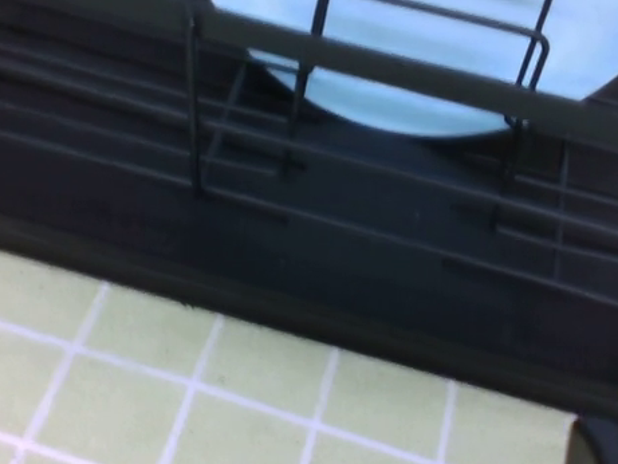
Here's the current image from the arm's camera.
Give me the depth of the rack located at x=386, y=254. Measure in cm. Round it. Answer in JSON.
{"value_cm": 32}

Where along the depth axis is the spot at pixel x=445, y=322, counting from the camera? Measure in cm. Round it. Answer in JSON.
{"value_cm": 31}

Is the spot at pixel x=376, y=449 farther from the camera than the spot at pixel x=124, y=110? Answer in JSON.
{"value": false}

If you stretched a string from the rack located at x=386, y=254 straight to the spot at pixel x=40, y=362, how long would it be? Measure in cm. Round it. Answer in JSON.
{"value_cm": 14}

